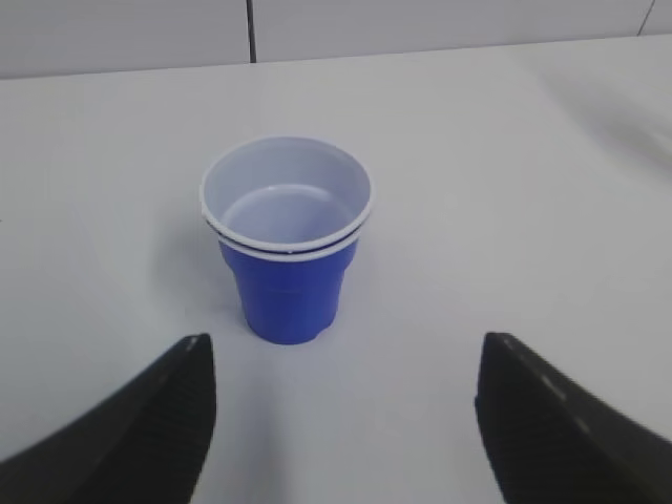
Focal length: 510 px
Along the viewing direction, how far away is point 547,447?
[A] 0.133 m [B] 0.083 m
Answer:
[B]
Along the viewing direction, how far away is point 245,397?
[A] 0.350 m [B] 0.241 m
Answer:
[B]
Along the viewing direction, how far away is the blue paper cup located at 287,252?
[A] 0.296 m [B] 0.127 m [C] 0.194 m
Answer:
[C]
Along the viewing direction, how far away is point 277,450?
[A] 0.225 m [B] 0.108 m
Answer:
[A]
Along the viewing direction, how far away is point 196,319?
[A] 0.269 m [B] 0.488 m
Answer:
[A]
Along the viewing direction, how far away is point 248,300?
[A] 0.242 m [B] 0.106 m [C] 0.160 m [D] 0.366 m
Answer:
[A]
